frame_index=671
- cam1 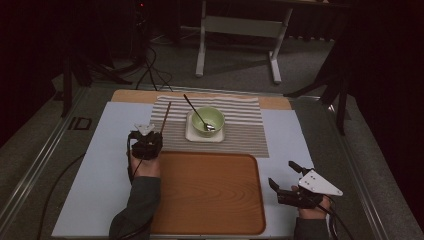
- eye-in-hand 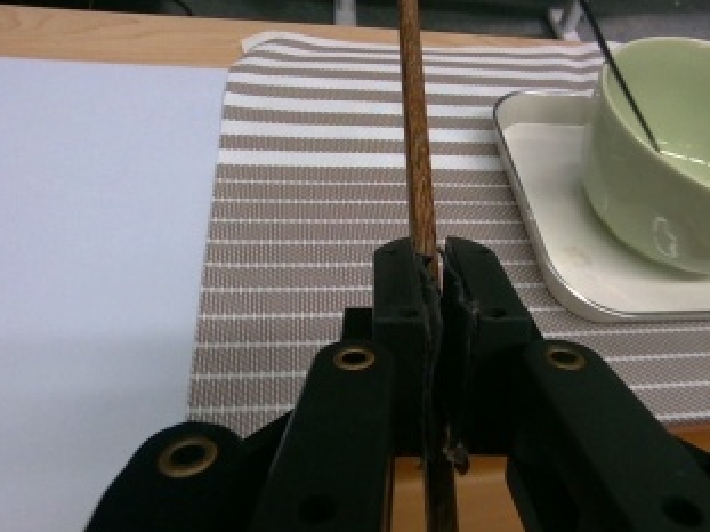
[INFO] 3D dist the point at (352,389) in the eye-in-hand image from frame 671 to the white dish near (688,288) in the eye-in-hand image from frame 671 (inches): 9
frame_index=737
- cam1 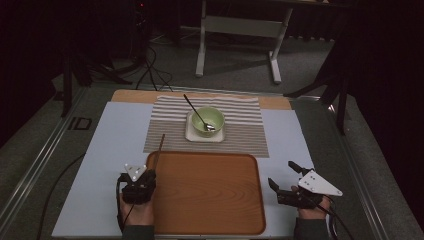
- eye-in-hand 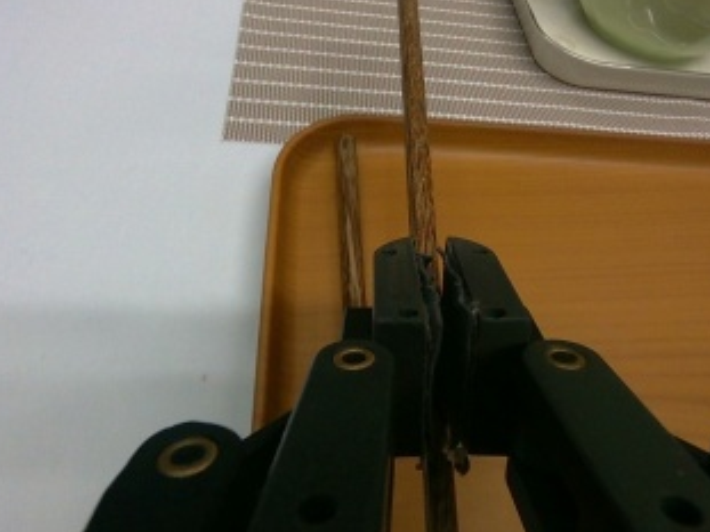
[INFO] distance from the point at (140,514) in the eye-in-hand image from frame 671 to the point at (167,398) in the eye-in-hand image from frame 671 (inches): 5
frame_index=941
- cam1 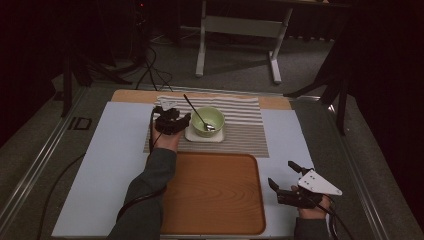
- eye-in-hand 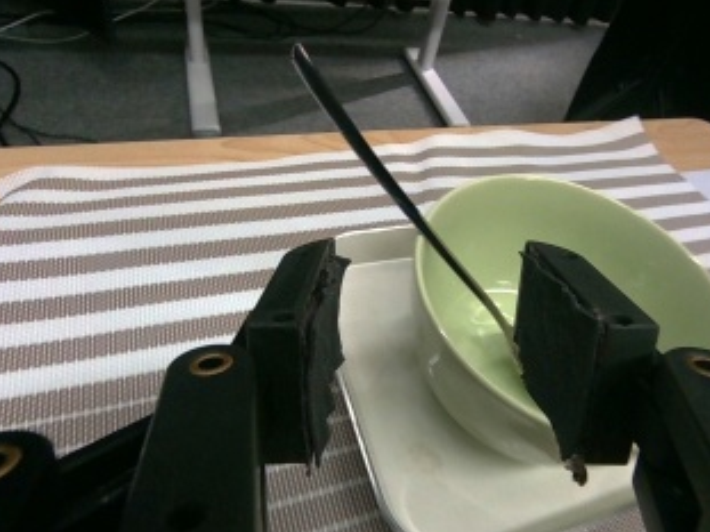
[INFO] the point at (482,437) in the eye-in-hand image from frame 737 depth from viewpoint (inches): 3
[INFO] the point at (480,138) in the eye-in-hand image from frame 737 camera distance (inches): 8
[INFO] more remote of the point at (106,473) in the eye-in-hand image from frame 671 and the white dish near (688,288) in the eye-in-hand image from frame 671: white dish near (688,288) in the eye-in-hand image from frame 671
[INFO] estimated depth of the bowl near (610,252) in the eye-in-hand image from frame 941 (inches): 8
